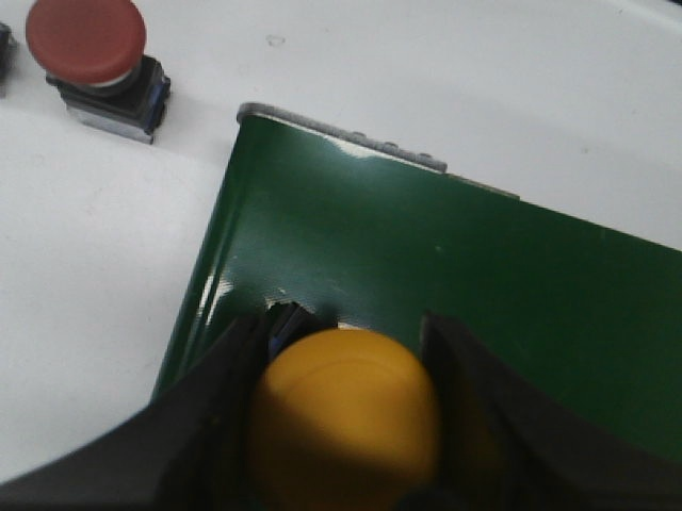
**Question:** Would you say the spot at (183, 248) sits under 52 centimeters away from the camera? Reply YES or NO.
**Answer:** YES.

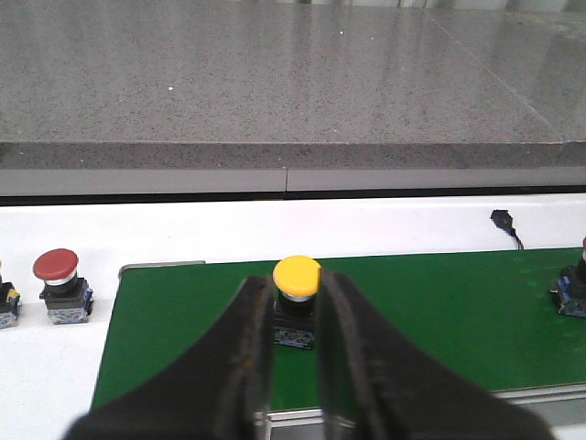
**Question:** Would you say the spot at (51, 36) sits under 200 centimeters away from the camera? Reply YES or NO.
**Answer:** YES.

